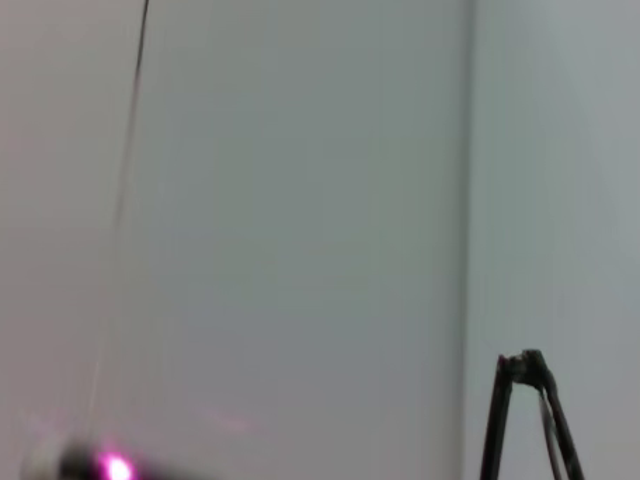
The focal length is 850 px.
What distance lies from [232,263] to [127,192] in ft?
0.379

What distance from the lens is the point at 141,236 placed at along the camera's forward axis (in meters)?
0.790

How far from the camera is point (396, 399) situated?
856 millimetres

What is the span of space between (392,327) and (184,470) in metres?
0.239

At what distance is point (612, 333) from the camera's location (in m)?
0.686

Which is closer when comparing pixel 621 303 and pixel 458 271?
pixel 621 303

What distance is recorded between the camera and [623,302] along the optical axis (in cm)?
67.7

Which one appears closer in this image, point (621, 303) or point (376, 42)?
point (621, 303)

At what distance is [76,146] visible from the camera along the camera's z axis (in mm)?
780

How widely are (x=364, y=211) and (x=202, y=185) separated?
164 millimetres

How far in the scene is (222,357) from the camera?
0.804 m

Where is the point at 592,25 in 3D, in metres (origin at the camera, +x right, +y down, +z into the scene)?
(0.244, -0.191, 0.743)

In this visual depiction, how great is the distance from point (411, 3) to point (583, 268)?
35.0 centimetres

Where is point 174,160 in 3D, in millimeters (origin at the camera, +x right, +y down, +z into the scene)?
(-135, -75, 805)

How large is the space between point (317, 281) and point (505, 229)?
7.56 inches

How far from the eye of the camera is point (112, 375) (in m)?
0.772

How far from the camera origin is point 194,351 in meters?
0.797

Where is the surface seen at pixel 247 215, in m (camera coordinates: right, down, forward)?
(-0.069, -0.024, 0.822)

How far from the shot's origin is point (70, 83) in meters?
0.781

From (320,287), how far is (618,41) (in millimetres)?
358
